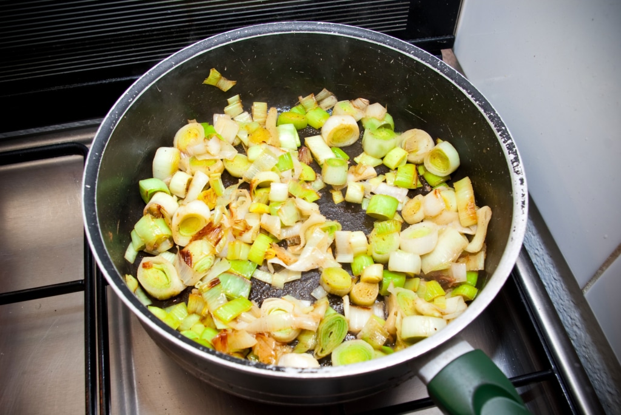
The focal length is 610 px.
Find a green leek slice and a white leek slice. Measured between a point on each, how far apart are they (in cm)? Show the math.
Green leek slice: at (159, 278), depth ≈ 33.6 cm
White leek slice: at (466, 202), depth ≈ 36.4 cm
Gap across the image ≈ 18.0 cm
Depth gap = 36.4 − 33.6 = 2.8 cm
Straight-line distance = √(gap across the image² + depth gap²) = √(18.0² + 2.8²) = 18.2 cm
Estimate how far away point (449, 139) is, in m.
0.383
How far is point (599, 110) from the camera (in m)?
0.303
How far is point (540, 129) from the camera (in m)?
0.346
